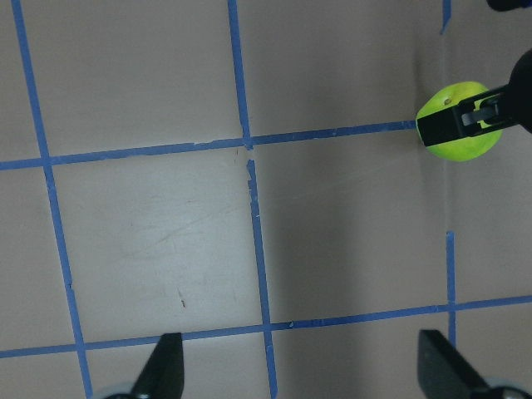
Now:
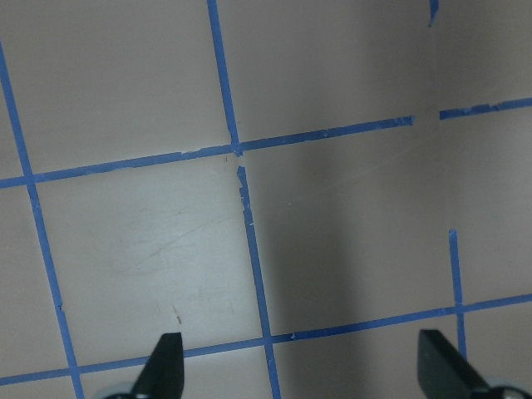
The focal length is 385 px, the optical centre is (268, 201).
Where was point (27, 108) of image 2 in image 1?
[47, 92]
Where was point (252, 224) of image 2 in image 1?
[258, 215]
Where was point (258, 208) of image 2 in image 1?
[265, 200]
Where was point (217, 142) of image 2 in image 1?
[229, 135]
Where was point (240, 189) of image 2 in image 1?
[249, 182]
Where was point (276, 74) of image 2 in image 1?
[290, 72]
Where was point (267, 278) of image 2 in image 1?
[270, 268]
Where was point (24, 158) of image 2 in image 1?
[42, 140]
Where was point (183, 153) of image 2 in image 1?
[196, 144]
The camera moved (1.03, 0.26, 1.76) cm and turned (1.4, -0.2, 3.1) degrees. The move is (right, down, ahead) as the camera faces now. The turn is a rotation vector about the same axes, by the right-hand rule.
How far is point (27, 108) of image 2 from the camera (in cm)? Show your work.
Same point in image 1: (47, 92)
Lens distortion: small
Without the rotation = (47, 92) rotated by (-1.4, 0.2, -3.1) degrees = (45, 114)
Disparity in x = 45 - 27 = 18 px
Pixels from centre = 45 - 268 = -223 px
Depth = (focal length · move right - pixels from centre · move ahead) / disparity = (385 · 1.03 - (-223) · 1.76) / 18 = (396.55 - (-392.48)) / 18 = 789.03 / 18 = 43.8 cm
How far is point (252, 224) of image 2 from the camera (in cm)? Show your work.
Same point in image 1: (258, 215)
Lens distortion: small
Without the rotation = (258, 215) rotated by (-1.4, 0.2, -3.1) degrees = (260, 225)
Disparity in x = 260 - 252 = 8 px, too small to triangulate
Estimated depth ≈ 45.5 cm
